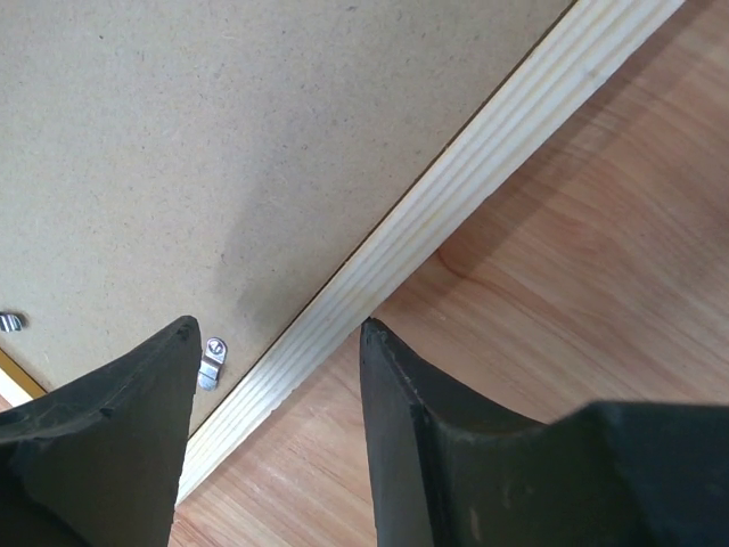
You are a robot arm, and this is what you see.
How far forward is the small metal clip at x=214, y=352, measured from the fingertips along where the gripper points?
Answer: About 12 millimeters, forward only.
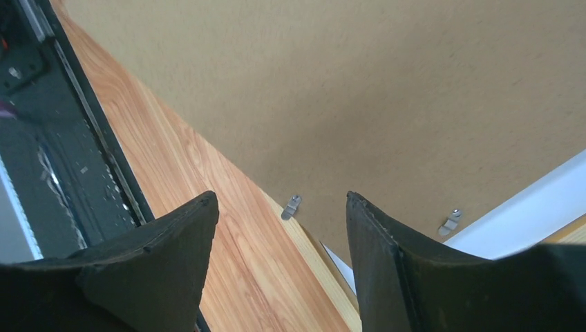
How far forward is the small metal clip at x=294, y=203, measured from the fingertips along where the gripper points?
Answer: About 41 millimeters, forward only.
